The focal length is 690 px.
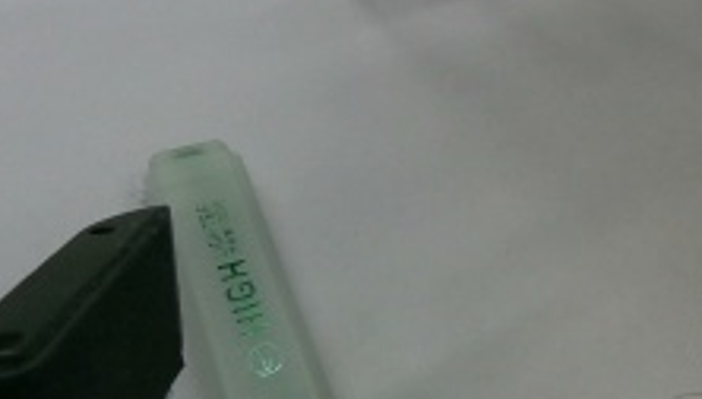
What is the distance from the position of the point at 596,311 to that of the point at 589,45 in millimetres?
110

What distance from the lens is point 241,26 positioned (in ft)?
0.754

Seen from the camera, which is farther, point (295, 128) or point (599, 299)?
point (295, 128)

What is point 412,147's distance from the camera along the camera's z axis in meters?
0.202

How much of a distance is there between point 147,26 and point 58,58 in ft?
0.096

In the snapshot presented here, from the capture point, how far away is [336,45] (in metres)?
0.228

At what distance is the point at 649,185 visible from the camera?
0.200 metres

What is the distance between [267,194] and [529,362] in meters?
0.080

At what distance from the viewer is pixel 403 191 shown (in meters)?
0.191

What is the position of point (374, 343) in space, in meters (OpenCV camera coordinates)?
(0.006, 0.034, 0.162)

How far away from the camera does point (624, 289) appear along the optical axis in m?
0.176

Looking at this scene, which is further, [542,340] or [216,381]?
[542,340]

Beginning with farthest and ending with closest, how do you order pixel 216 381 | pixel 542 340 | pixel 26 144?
pixel 26 144 → pixel 542 340 → pixel 216 381

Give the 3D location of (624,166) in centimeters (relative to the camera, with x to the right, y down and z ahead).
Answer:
(8.3, -1.0, 20.4)

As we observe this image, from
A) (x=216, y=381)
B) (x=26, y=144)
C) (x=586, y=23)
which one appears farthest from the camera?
(x=586, y=23)

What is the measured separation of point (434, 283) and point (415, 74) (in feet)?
0.259

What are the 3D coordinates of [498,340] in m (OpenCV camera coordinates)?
(0.036, 0.034, 0.165)

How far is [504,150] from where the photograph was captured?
205 millimetres

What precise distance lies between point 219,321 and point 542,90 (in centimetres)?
13.2

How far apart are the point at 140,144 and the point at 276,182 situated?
0.131ft

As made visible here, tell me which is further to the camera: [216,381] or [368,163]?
[368,163]

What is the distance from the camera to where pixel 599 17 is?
0.251m

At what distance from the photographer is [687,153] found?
210mm
